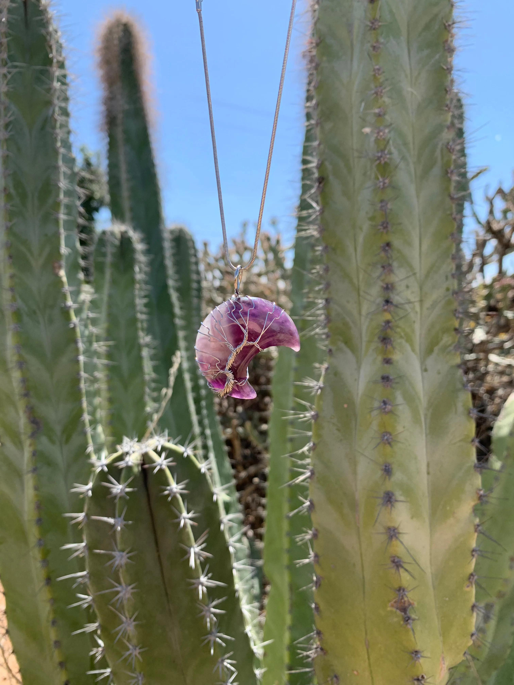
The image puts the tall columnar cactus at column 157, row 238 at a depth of 48.9 inches.
